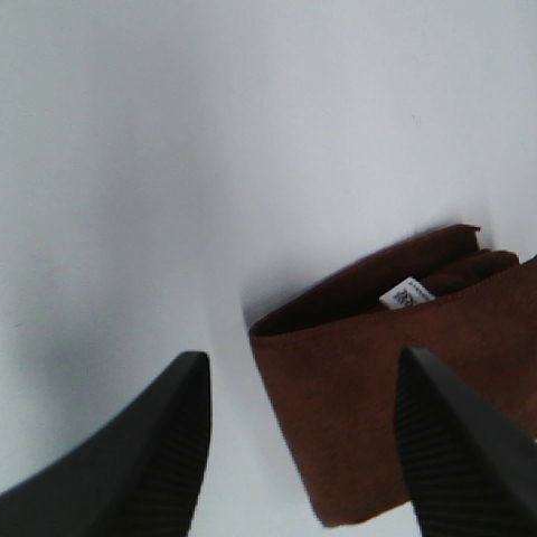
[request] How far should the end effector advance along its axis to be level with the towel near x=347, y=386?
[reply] 110 millimeters
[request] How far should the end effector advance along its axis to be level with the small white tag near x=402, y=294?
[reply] 174 millimeters
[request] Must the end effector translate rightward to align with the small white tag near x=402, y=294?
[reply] yes
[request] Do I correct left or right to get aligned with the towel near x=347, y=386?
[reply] right
